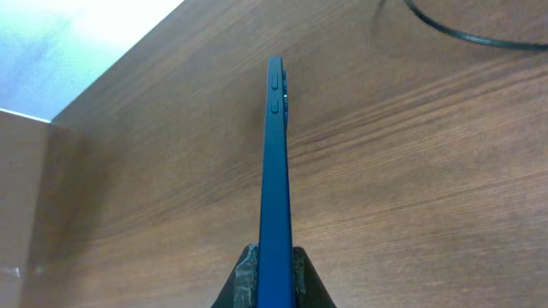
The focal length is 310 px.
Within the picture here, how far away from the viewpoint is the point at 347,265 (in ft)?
0.953

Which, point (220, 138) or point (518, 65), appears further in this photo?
point (220, 138)

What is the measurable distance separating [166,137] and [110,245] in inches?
8.67

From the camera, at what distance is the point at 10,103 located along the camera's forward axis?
32.22 inches

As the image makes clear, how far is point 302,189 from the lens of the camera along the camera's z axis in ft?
1.114

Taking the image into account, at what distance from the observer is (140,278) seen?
1.577 ft

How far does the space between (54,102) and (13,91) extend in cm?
8.5

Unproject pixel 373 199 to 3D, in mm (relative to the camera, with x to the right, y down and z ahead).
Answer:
(94, 43, 290)

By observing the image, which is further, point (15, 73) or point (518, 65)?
point (15, 73)

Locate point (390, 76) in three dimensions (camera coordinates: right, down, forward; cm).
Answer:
(11.8, -7.8, 30.8)

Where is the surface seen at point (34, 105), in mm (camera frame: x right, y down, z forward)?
(-646, -133, 838)

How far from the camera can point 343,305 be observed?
0.284 m

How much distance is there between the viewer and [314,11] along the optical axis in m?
0.392

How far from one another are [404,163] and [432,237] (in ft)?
0.218

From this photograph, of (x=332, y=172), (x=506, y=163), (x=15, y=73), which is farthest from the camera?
(x=15, y=73)

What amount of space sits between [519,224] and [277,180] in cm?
22.2

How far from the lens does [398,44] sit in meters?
0.311

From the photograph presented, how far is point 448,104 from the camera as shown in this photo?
26.8 cm

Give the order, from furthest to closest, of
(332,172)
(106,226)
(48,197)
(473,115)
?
(48,197)
(106,226)
(332,172)
(473,115)

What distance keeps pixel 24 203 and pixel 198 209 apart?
664mm

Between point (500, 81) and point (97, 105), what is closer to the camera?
point (500, 81)

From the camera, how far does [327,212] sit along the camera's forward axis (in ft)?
1.034

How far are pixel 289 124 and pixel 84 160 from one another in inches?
22.61
